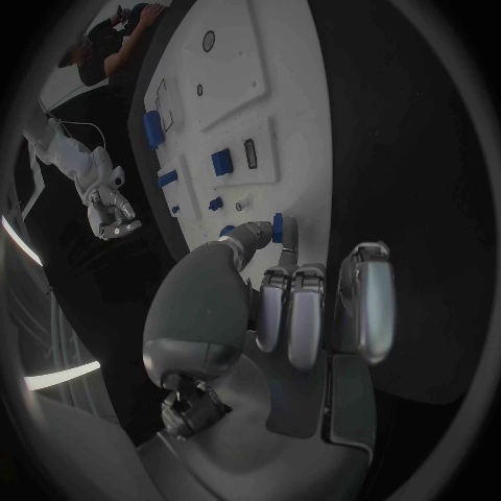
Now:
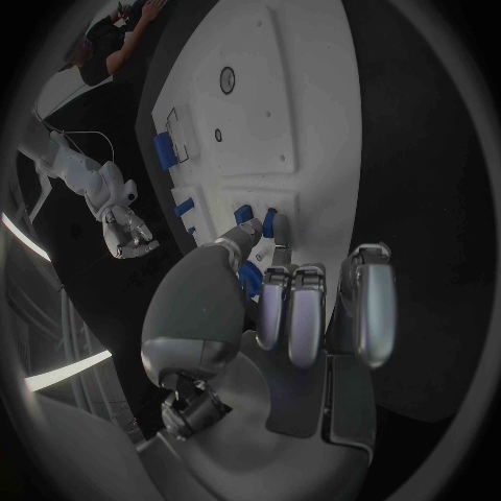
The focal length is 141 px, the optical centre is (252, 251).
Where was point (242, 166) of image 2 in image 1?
[220, 109]
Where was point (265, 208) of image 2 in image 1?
[241, 142]
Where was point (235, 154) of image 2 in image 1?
[214, 101]
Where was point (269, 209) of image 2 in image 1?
[245, 142]
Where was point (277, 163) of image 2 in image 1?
[250, 91]
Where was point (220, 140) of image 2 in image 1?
[201, 93]
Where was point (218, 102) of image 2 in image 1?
[200, 60]
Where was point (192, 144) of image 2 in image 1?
[177, 110]
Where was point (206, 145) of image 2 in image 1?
[189, 108]
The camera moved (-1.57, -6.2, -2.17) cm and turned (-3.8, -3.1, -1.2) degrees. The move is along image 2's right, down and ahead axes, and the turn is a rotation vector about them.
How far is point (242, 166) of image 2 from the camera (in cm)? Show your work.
In image 1: (220, 109)
Lens distortion: too large to triangulate
Estimated depth: about 13.7 cm
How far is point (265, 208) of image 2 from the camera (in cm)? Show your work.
In image 1: (241, 142)
Lens distortion: too large to triangulate
Estimated depth: about 14.5 cm
